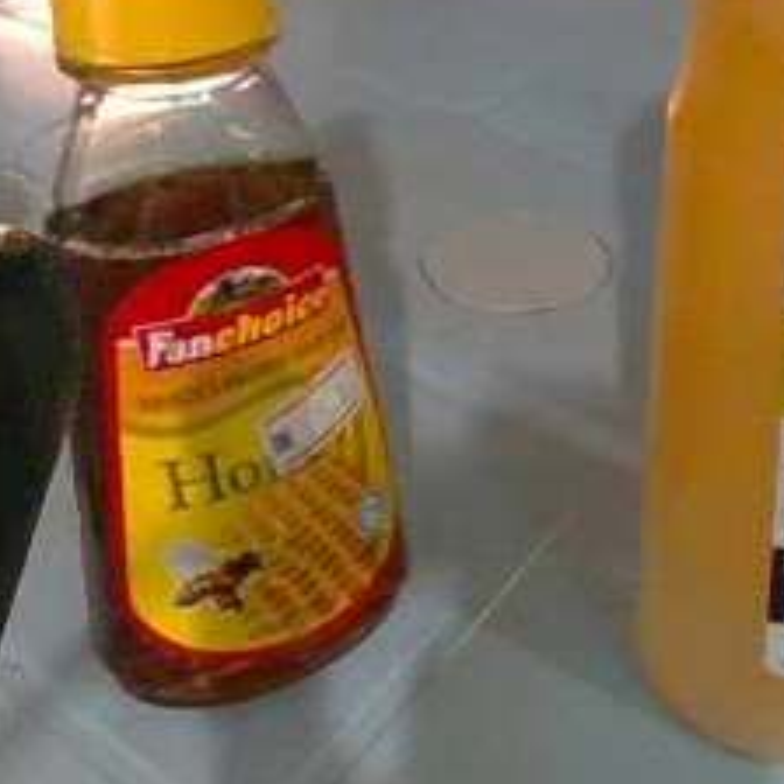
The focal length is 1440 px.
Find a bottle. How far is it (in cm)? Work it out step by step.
Location: (243, 509)
Endpoints: (54, 199), (319, 169)
Apparent span = sqrt((319 - 54)**2 + (199 - 169)**2) = 267 px
Real span ~ 4.1 cm
Distance from the camera = focal length * real span / apparent span = 1440 * 4.1 / 267 = 22.1 cm
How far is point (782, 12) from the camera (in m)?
0.175
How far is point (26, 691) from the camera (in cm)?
25.5
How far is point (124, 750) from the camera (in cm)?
24.2
